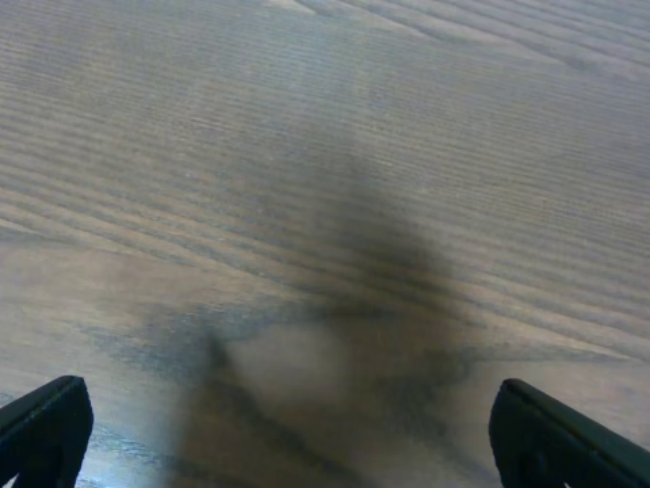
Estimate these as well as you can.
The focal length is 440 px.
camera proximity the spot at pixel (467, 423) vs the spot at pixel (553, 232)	spot at pixel (467, 423)
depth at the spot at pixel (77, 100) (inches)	8.6
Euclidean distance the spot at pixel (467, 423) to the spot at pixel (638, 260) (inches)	4.9
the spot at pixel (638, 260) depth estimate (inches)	9.0
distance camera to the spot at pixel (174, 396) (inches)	6.6
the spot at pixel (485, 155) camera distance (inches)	9.6
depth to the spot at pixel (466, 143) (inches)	9.6
